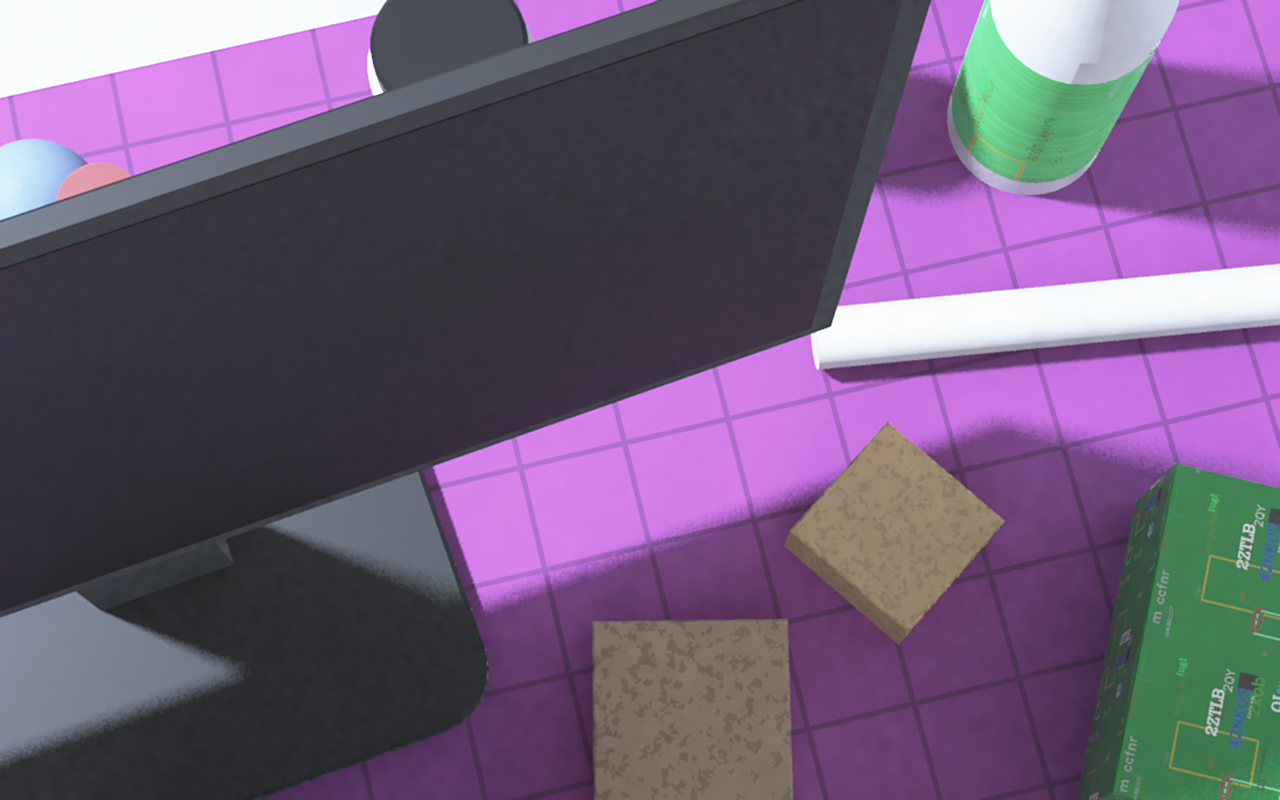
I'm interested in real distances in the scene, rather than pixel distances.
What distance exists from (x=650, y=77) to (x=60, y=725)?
0.47 metres

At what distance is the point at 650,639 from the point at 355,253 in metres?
0.34

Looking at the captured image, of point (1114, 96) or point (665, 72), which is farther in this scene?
point (1114, 96)

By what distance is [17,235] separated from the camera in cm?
54.2

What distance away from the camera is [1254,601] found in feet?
2.90

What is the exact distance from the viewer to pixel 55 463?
0.70 meters

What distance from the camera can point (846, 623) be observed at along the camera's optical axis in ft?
3.13

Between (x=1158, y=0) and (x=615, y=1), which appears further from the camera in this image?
(x=615, y=1)

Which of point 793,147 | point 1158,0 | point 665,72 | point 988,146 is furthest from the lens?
point 988,146

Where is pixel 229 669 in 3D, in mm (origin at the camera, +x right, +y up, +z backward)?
(-161, -106, -937)

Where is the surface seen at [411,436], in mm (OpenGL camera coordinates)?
(-78, -13, -819)

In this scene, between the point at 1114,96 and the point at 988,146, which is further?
the point at 988,146

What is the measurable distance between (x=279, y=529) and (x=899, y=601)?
24.7 centimetres

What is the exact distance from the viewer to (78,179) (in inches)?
34.28

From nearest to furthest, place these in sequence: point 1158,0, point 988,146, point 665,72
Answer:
point 665,72
point 1158,0
point 988,146

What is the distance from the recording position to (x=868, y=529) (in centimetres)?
93.0

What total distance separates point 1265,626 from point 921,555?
0.13 meters

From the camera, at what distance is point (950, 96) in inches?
39.75

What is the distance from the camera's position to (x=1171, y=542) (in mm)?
889

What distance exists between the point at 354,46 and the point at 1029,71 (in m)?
0.30

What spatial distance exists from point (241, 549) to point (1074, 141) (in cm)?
36.7

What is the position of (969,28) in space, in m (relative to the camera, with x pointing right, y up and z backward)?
(0.140, 0.158, -1.017)

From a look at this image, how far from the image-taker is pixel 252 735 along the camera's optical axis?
931mm
